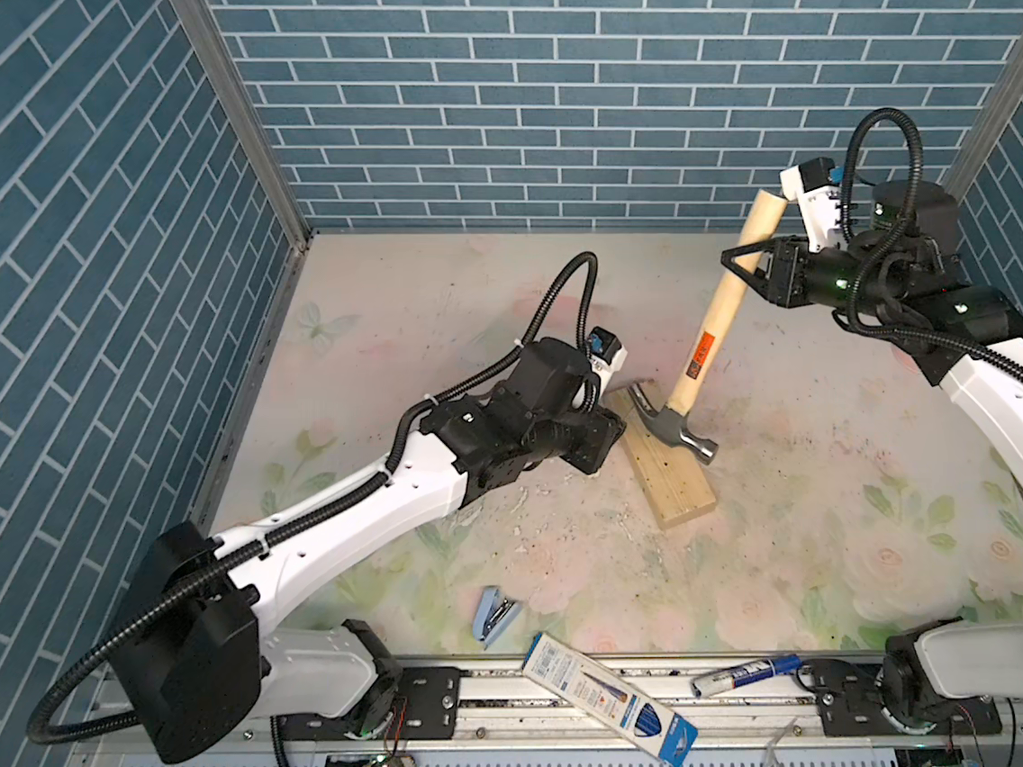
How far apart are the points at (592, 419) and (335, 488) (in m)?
0.288
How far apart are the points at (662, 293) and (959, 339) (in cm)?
68.0
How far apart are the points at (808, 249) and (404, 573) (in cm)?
63.7
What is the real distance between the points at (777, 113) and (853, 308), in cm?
57.0
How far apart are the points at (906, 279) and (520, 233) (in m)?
0.820
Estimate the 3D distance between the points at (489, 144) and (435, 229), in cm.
23.7
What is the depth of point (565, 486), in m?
0.923
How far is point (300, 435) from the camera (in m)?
0.969
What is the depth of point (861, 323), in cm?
57.9
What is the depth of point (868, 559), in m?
0.864
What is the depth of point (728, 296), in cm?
72.4
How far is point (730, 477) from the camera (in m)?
0.933
